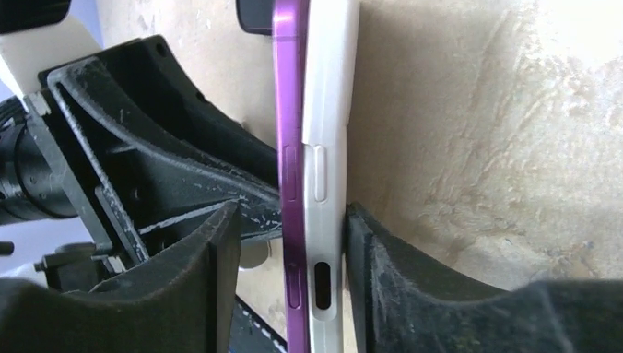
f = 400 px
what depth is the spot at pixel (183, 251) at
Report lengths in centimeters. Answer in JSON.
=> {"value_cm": 9.5}
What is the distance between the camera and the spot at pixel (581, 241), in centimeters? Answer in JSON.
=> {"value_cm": 11.6}
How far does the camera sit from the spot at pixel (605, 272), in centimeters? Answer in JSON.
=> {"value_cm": 11.2}
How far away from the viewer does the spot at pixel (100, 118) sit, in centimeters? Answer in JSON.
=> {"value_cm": 15.3}
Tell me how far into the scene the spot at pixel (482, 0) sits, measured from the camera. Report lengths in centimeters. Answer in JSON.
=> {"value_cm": 12.4}
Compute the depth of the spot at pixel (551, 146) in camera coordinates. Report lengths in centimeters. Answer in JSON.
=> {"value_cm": 11.7}
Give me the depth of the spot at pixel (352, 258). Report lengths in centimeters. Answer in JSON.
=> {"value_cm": 12.5}
